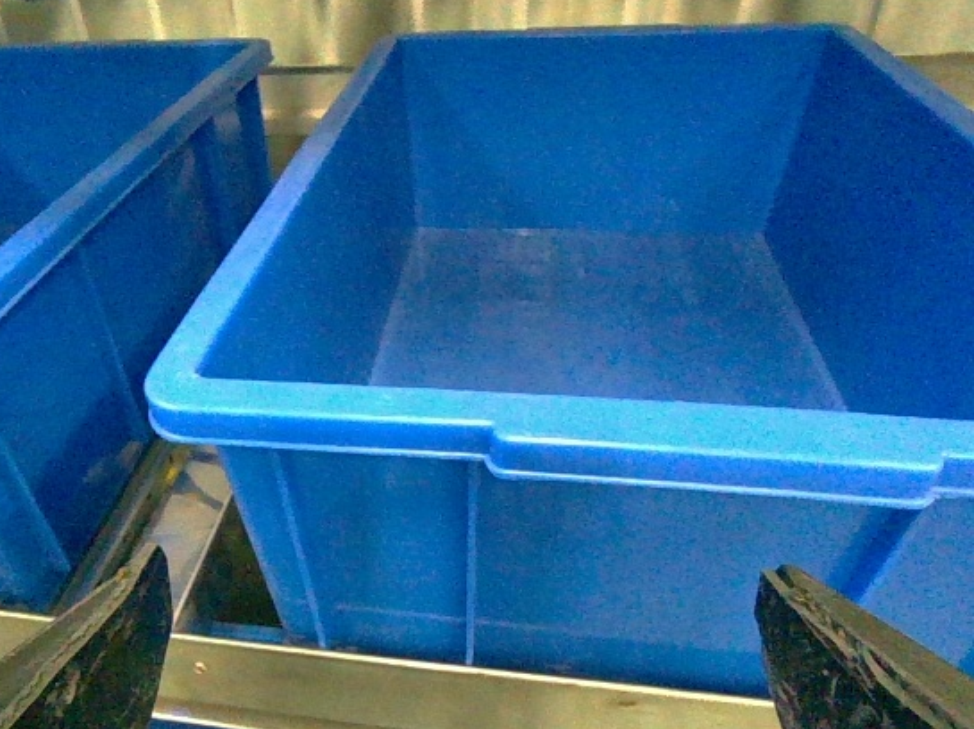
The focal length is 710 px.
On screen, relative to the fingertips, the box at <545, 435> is higher.
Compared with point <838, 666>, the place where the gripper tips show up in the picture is higher.
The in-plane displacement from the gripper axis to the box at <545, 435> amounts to 3 cm right and 3 cm down.
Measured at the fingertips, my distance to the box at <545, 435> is 11 cm.
